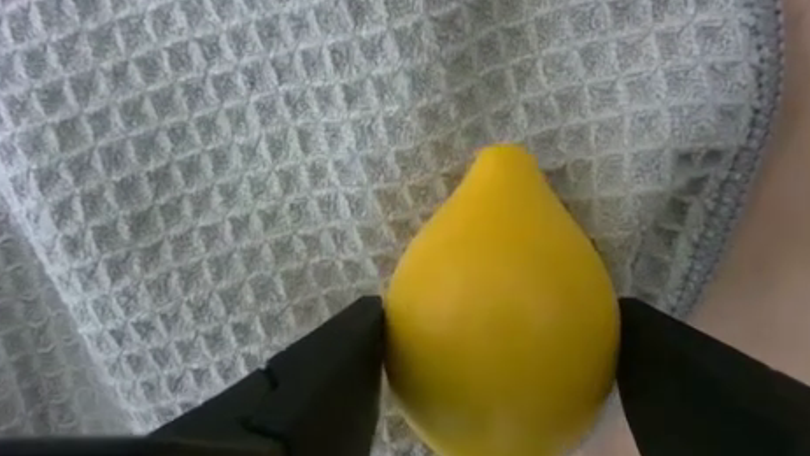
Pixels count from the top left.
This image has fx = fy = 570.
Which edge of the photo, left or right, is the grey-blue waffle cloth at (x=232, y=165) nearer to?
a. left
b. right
a. left
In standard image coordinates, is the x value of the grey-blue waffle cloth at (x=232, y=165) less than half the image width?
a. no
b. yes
b. yes
